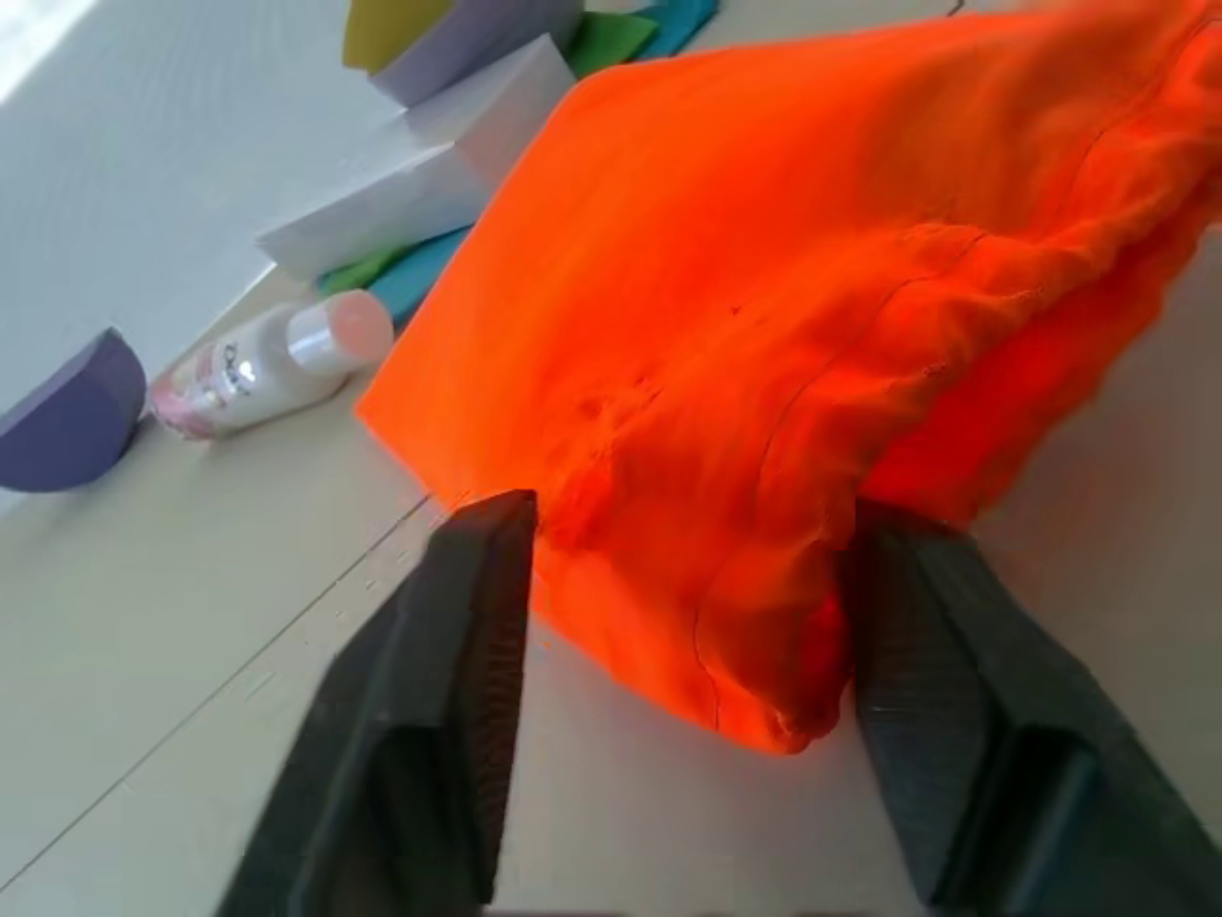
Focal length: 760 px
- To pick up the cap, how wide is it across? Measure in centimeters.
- 2.6 cm
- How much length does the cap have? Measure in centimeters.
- 3.9 cm
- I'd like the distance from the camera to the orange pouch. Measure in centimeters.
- 12.4 cm
